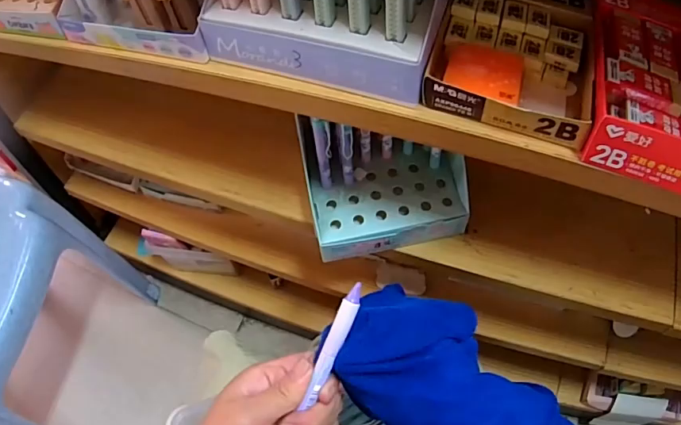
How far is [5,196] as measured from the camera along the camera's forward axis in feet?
2.053

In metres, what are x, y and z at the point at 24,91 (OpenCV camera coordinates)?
(-0.481, -0.180, 0.619)

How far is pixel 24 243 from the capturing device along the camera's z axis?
58.8cm

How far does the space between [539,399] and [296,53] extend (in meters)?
0.276

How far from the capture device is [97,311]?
0.997m

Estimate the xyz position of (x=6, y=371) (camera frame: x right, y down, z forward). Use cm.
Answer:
(-44.5, 22.9, 52.8)

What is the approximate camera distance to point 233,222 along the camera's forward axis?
28.62 inches

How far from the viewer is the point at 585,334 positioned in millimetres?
605

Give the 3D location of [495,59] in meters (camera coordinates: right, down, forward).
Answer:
(0.106, -0.100, 0.304)

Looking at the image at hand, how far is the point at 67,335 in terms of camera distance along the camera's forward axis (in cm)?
98.5

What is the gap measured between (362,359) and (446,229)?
8.93 inches

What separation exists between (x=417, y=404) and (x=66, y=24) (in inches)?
16.25

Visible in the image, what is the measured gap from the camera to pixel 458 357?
27.5 cm

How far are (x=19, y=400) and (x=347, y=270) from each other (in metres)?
0.913

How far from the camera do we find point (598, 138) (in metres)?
0.265

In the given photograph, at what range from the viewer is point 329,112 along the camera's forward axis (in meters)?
0.328

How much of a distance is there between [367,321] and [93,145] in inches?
19.35
